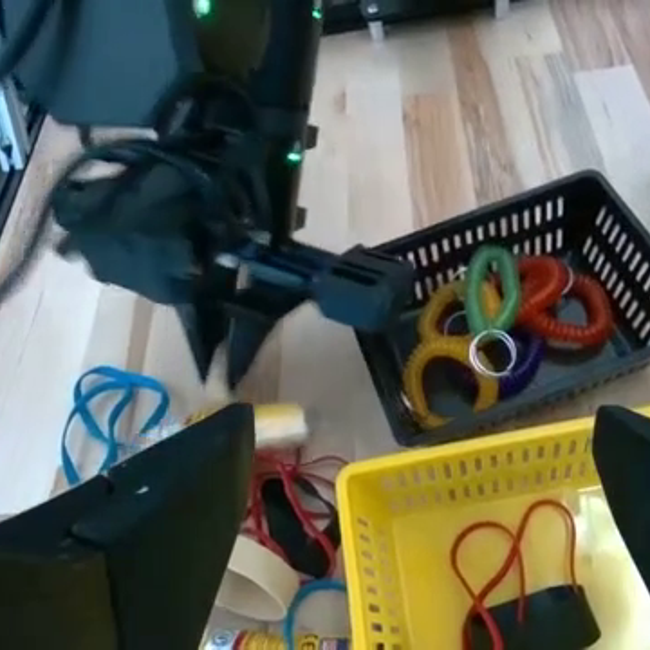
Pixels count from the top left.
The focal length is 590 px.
Prompt: Hey, is the yellow tray seen at x=419, y=493 within 40 centimeters of your fingertips right now? Return a boolean.
Response: True

Prompt: Current distance from fingertips to the black tray seen at x=569, y=219, in centimetres? A rough figure will do. Leave out the unit.
Response: 26

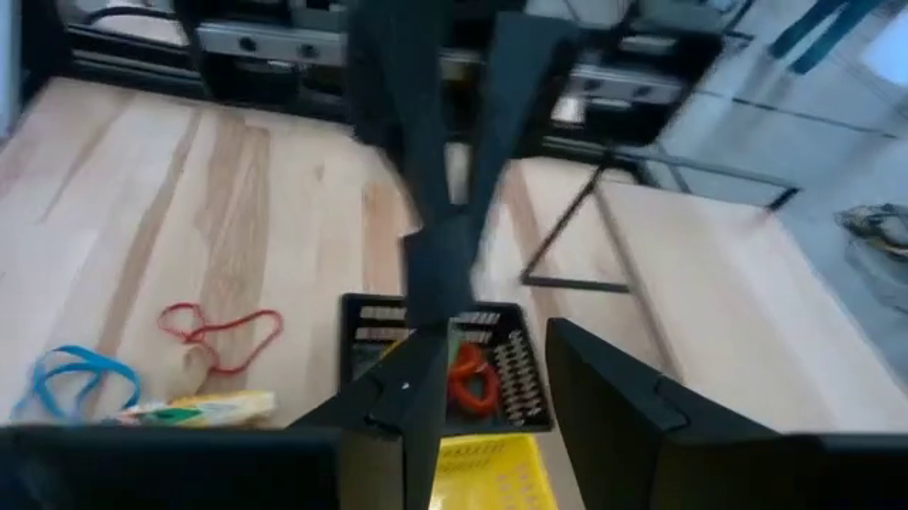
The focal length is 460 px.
Prompt: Hey, is the yellow tray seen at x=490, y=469 within 46 centimeters of your fingertips right now? Return a boolean.
Response: True

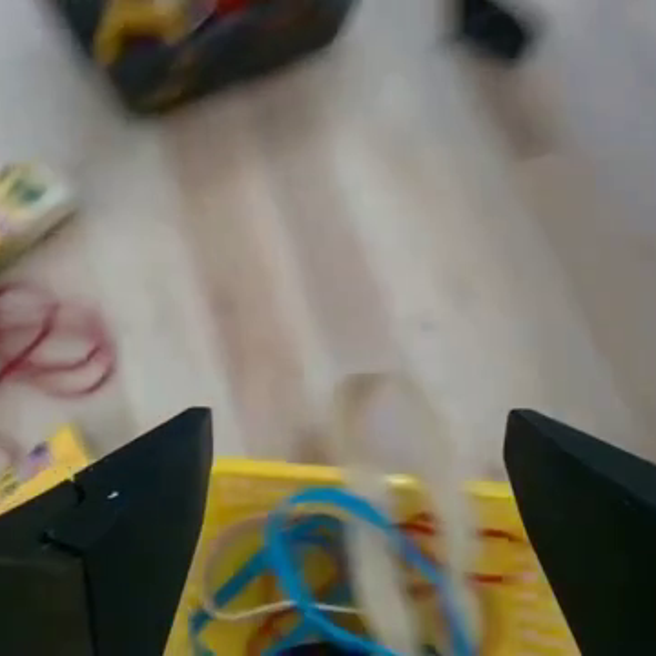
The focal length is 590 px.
Prompt: Hey, is the small yellow packet seen at x=55, y=461 within 39 centimeters of your fingertips right now? Return a boolean.
Response: True

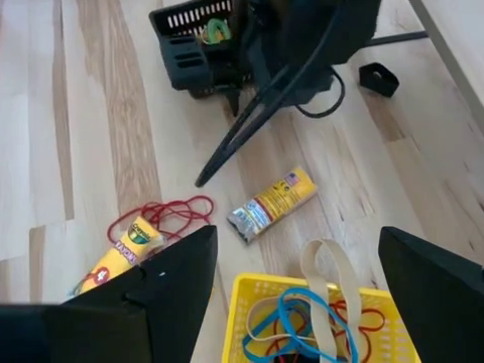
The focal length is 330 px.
Prompt: Hey, is the yellow packet seen at x=275, y=202 within 9 centimeters of your fingertips right now? Return a boolean.
Response: False

